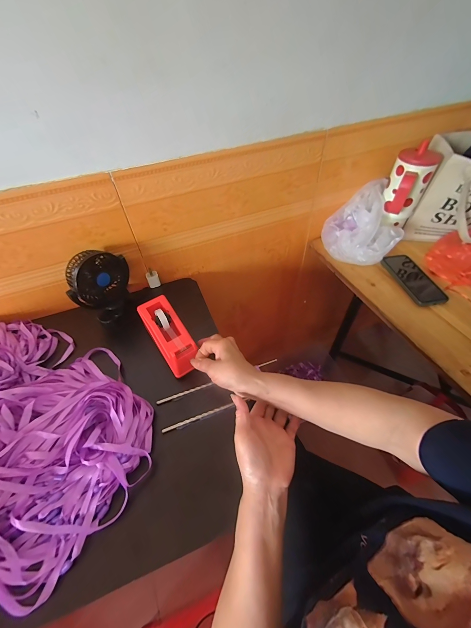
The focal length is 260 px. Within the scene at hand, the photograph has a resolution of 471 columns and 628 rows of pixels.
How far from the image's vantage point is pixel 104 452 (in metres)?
0.363

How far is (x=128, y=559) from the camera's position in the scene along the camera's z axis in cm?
34.2

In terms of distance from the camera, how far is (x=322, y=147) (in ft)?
1.942

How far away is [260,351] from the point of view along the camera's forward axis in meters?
1.141

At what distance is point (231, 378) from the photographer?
0.374 m

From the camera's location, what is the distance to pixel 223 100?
462 mm

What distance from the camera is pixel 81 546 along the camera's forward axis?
1.071 ft

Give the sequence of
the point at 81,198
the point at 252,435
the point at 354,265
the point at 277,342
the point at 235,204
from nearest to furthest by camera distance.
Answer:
the point at 252,435
the point at 81,198
the point at 235,204
the point at 354,265
the point at 277,342

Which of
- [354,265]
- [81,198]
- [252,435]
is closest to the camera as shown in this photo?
[252,435]

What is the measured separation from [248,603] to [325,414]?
0.732 ft

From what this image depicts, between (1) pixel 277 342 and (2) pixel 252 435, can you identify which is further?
(1) pixel 277 342

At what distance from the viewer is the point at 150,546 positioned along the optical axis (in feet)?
1.164

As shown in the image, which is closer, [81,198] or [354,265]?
[81,198]

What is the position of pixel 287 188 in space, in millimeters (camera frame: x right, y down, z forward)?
(125, -301, 625)

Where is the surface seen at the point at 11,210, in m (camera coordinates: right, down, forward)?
(-0.383, -0.176, 0.445)

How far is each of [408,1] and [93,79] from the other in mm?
542

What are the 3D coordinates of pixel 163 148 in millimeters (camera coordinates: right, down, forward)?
(-133, -303, 478)

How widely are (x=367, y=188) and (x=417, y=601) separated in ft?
2.595

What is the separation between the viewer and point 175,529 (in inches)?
14.32

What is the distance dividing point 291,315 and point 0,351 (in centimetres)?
87.5

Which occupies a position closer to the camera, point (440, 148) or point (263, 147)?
point (263, 147)

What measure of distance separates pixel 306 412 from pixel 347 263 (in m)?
0.452

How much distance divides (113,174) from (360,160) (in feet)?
1.934
